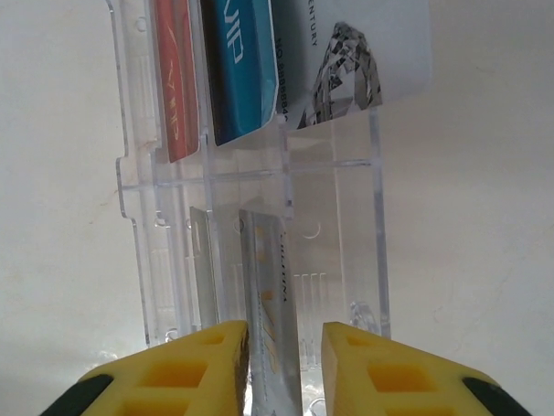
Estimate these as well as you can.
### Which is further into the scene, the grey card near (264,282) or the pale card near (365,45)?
the grey card

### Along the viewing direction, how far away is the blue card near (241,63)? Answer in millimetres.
102 mm

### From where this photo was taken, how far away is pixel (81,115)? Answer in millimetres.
184 mm

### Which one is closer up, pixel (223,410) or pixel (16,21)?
pixel (223,410)

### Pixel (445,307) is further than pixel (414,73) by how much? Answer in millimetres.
112 mm

